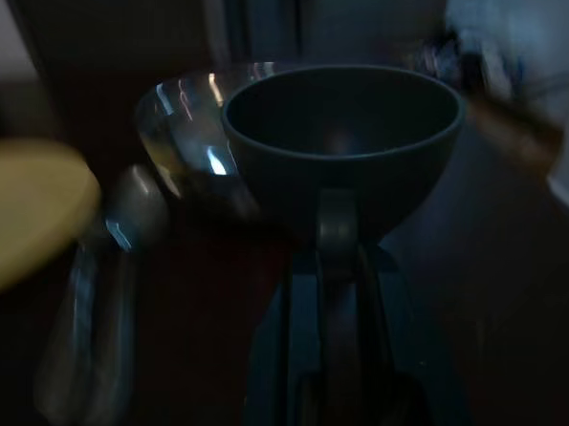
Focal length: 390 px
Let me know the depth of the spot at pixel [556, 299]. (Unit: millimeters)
About 218 millimeters from the camera.
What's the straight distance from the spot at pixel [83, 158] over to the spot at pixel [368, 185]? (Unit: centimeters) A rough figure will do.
approx 33 centimeters
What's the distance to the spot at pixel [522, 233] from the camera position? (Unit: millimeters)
Estimated at 267 millimeters.
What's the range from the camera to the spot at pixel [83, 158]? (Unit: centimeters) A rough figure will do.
That's 37 centimeters.
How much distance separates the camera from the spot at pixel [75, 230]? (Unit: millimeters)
About 259 millimeters from the camera.
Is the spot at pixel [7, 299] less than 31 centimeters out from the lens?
yes
